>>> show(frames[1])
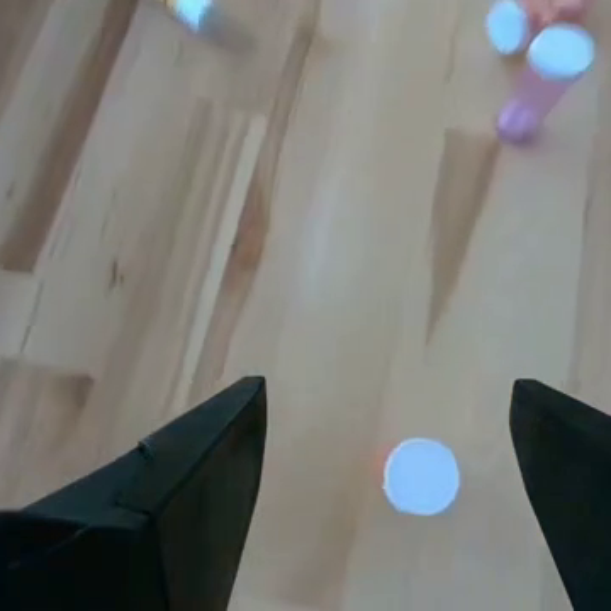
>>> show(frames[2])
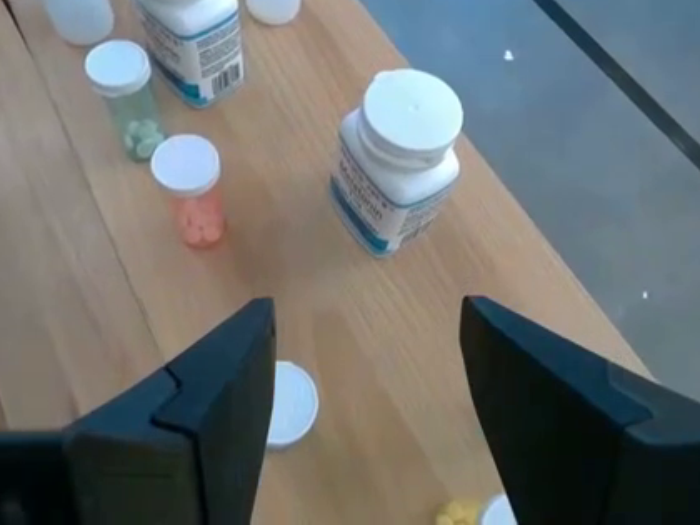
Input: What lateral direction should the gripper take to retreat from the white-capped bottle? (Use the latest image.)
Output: right
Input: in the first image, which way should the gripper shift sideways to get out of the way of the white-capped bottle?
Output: left
